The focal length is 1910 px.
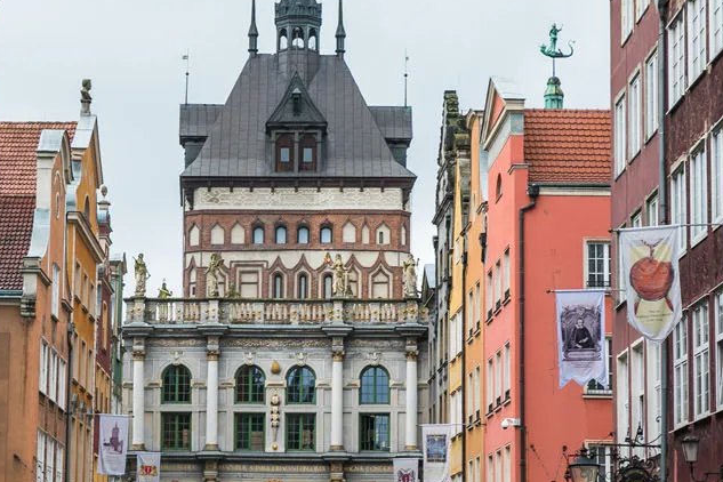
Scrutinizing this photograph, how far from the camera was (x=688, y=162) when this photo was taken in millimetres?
32792

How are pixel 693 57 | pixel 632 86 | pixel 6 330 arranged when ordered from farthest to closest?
pixel 6 330, pixel 632 86, pixel 693 57

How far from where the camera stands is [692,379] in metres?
32.1

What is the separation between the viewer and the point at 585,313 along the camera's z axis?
115 feet

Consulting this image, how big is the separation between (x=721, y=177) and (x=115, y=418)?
29269mm

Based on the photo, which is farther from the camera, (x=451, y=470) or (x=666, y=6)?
(x=451, y=470)

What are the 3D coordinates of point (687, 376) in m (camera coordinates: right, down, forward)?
(5.51, 2.30, 32.51)

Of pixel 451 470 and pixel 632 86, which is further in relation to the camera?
pixel 451 470

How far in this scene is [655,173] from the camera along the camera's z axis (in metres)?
36.0

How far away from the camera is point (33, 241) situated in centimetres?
5277

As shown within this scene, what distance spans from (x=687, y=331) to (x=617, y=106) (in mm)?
9074

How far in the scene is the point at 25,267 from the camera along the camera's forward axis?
5186cm

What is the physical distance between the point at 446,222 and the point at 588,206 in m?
20.4

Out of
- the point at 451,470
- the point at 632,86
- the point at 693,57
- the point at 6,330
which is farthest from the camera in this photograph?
the point at 451,470

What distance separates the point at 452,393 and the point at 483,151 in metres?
14.7

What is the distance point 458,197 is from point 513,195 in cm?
1431

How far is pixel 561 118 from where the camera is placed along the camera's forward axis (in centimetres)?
5589

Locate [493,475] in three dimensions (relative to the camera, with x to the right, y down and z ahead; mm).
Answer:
(4120, 7301, 59248)

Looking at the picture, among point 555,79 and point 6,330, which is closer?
point 6,330

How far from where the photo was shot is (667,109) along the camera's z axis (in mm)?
34555

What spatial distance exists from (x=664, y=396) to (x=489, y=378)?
1057 inches

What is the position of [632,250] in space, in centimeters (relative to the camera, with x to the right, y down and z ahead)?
(389, 14, 2762)

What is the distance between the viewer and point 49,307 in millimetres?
54078
